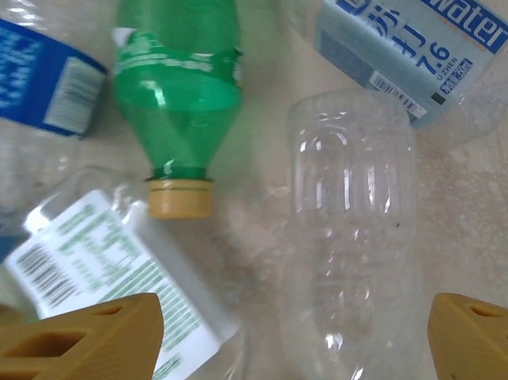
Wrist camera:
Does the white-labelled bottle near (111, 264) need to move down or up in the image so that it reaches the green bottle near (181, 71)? Up
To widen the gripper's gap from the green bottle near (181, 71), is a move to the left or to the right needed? Right
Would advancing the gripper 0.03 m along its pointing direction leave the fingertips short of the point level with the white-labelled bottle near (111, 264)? Yes
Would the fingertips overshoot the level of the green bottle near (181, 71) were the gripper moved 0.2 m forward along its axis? Yes
